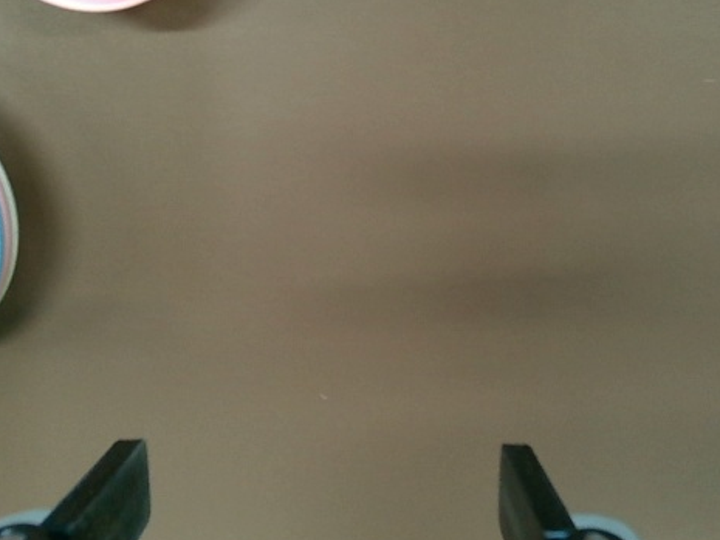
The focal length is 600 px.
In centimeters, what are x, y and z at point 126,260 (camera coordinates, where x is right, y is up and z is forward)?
(-15.9, 0.7, 40.9)

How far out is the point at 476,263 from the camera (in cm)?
41.3

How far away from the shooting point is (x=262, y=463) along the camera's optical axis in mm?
461

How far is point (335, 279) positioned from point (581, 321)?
0.178 meters

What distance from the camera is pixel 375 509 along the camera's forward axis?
47.7cm

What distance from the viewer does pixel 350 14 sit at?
36.1 cm

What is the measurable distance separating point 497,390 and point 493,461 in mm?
61

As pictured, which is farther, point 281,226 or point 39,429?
point 39,429

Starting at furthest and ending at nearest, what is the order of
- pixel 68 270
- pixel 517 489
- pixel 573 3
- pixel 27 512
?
pixel 27 512
pixel 68 270
pixel 573 3
pixel 517 489

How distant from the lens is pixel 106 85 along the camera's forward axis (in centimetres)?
37.3

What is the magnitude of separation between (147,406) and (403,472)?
7.78 inches

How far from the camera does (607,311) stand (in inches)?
16.72

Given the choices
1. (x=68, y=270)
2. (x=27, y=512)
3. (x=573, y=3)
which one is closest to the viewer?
(x=573, y=3)

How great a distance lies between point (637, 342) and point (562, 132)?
0.542ft

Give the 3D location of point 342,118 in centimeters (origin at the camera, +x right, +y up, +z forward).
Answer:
(-1.1, 9.8, 38.1)

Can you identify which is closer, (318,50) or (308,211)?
(318,50)

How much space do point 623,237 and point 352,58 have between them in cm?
22.0

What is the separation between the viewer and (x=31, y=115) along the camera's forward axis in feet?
1.237

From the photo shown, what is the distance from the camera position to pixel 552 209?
0.402 metres

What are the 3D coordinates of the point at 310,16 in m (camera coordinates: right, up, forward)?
(-0.031, 0.156, 0.362)

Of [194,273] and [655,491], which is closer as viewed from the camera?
[194,273]

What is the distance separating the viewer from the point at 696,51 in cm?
37.1

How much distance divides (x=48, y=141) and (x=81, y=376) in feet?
0.551
